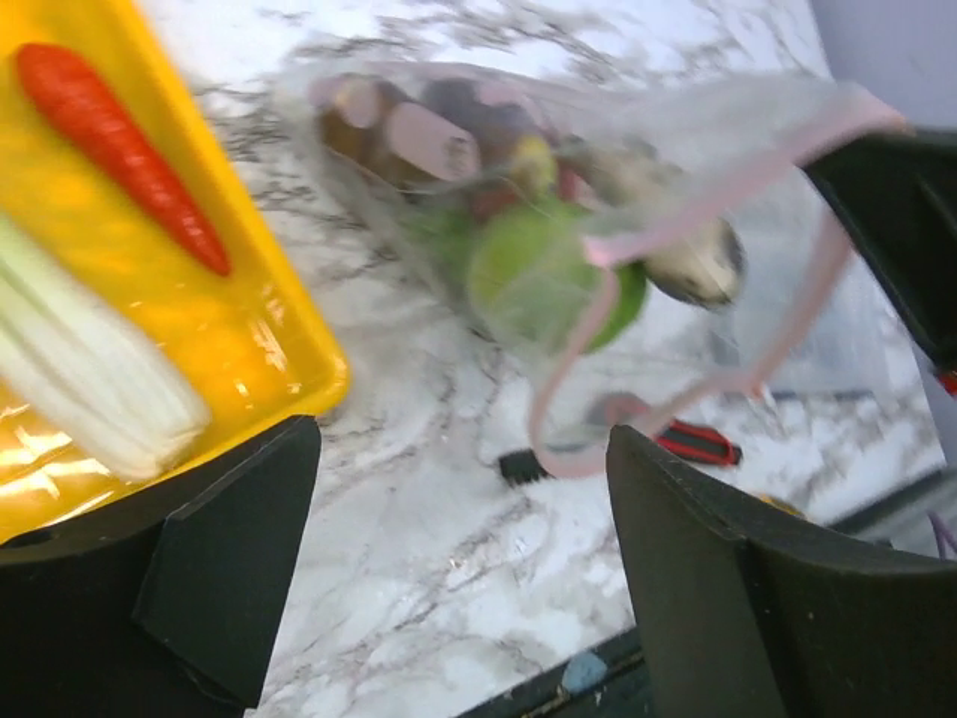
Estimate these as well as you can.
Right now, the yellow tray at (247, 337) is 25 centimetres from the gripper tips.
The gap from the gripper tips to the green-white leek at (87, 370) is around 22 centimetres.
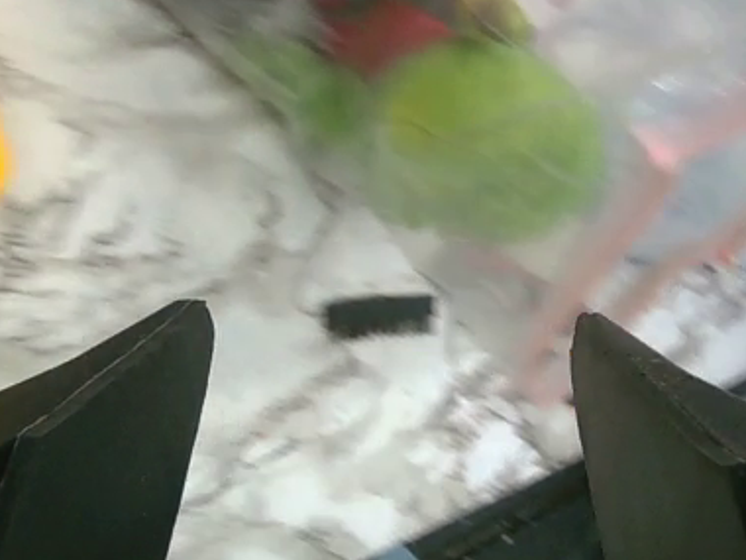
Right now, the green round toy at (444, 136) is 16 centimetres from the gripper tips.
